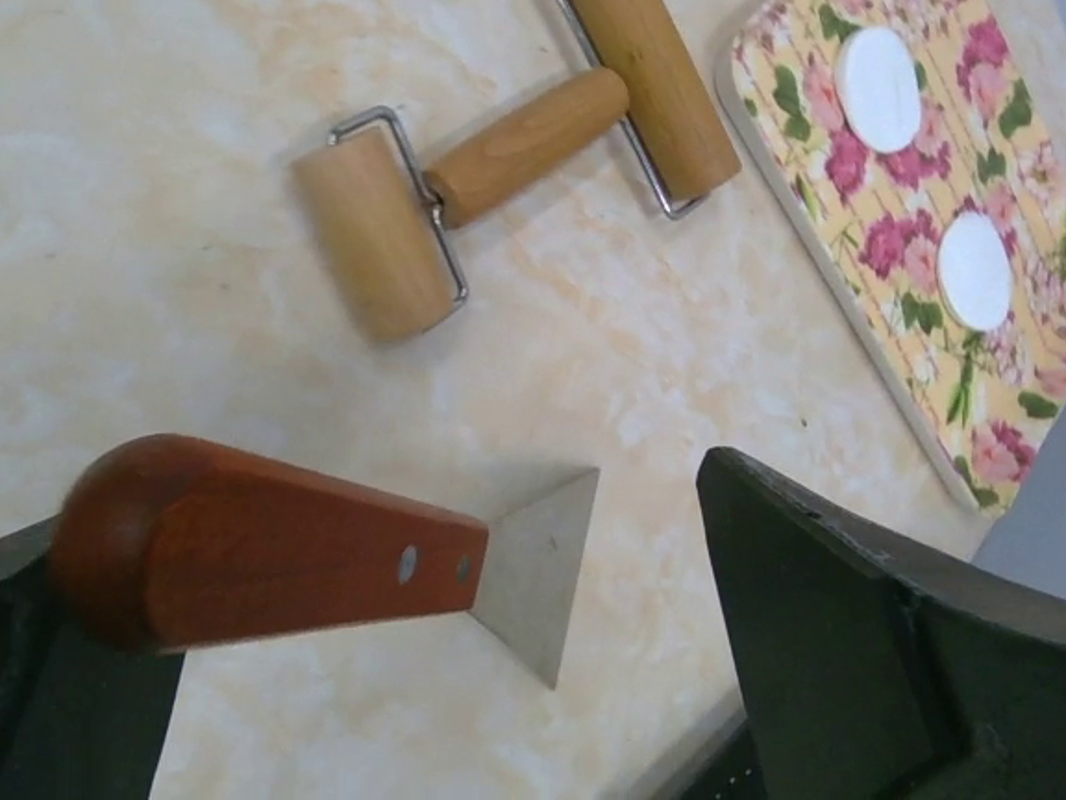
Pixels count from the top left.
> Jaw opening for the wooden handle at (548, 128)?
Somewhere near 2.4 cm.
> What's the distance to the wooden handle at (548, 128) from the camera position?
That's 27.6 cm.
